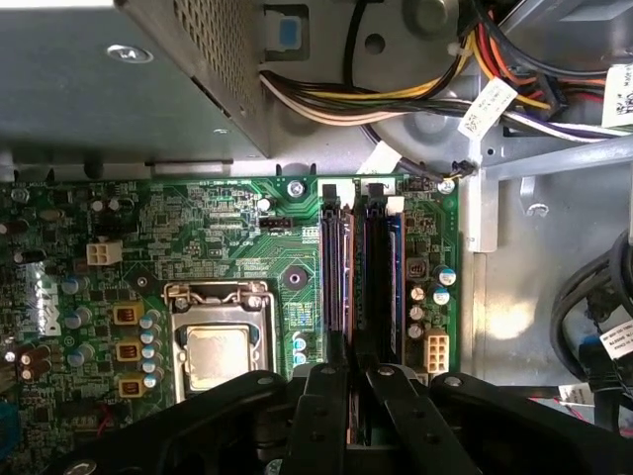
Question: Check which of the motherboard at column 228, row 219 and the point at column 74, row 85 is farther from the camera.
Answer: the motherboard at column 228, row 219

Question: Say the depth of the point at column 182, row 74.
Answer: 68 mm

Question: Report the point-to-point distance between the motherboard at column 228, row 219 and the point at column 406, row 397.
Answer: 121 mm

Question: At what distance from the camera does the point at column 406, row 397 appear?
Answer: 102 mm

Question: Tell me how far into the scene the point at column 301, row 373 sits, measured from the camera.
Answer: 126 mm

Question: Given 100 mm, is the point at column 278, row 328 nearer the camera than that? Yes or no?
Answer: no

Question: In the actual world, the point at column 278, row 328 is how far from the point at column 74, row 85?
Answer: 143 mm

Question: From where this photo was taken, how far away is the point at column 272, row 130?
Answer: 194 mm

